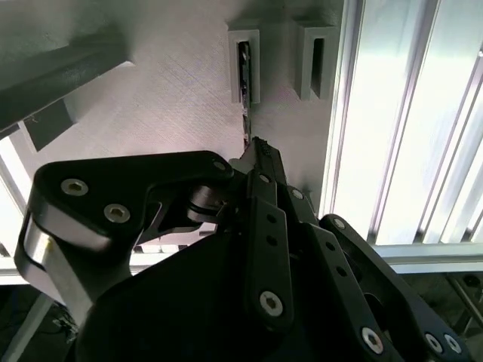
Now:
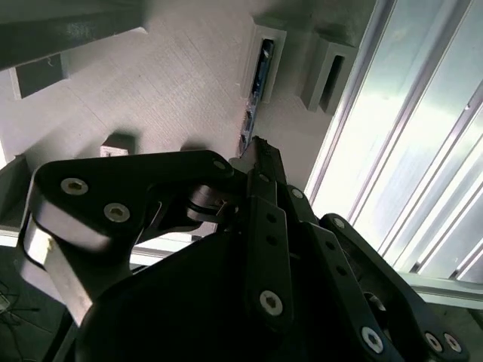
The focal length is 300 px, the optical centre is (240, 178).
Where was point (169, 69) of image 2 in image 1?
[162, 93]
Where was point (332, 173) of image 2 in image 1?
[348, 155]
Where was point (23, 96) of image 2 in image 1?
[38, 150]
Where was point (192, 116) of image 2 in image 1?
[195, 131]
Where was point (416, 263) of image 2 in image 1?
[467, 231]
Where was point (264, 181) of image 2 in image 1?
[264, 182]
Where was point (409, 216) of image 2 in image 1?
[445, 183]
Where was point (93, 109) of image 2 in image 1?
[105, 146]
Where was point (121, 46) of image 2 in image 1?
[115, 82]
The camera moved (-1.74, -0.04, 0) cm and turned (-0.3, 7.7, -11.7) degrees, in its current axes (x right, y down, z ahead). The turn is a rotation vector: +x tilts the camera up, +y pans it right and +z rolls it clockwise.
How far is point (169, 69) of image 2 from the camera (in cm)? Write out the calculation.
Same point in image 1: (162, 93)
Lens distortion: small
With the camera's turn undone = (162, 93) rotated by (0.3, -7.7, 11.7) degrees = (138, 69)
Shift in x = 138 − 169 = -31 px
Pixels from centre = 138 − 240 = -102 px
Depth = (focal length × move right − pixels from centre × move ahead) ÷ shift = (300 × (-1.74) − (-102) × 0) ÷ (-31) = (-522 − 0) ÷ (-31) = -522 ÷ (-31) = 16.8 cm
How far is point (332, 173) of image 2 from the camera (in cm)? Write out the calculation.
Same point in image 1: (348, 155)
Lens distortion: small
With the camera's turn undone = (348, 155) rotated by (0.3, -7.7, 11.7) degrees = (307, 172)
Shift in x = 307 − 332 = -25 px
Pixels from centre = 307 − 240 = 67 px
Depth = (focal length × move right − pixels from centre × move ahead) ÷ shift = (300 × (-1.74) − 67 × 0) ÷ (-25) = (-522 − 0) ÷ (-25) = -522 ÷ (-25) = 20.9 cm
